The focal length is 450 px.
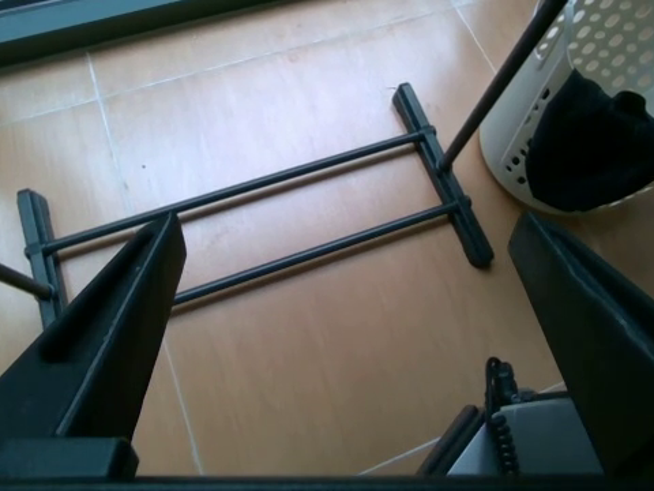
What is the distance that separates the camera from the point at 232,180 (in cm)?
91.5

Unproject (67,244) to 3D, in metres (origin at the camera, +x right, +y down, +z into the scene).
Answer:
(-0.485, -0.001, 0.813)

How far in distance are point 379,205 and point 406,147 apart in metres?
0.15

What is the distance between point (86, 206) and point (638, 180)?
37.67 inches

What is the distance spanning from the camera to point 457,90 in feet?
3.41

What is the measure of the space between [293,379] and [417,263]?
1.065 feet

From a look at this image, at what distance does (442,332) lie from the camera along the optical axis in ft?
2.73

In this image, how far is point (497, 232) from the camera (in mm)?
912

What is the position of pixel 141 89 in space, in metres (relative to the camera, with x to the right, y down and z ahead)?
(-0.419, -0.352, 0.986)

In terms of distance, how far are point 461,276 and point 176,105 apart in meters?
0.71

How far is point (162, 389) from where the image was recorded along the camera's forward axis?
0.75 m

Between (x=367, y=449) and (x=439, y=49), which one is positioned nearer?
(x=367, y=449)

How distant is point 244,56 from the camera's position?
1.03 m

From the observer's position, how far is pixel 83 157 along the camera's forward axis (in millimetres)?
916

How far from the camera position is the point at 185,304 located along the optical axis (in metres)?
0.81

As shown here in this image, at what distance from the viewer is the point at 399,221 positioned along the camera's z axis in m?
0.89

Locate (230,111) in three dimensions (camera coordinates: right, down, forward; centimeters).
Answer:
(-21.5, -29.9, 98.3)

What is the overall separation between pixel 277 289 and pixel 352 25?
0.69m

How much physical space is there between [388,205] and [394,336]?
10.46 inches
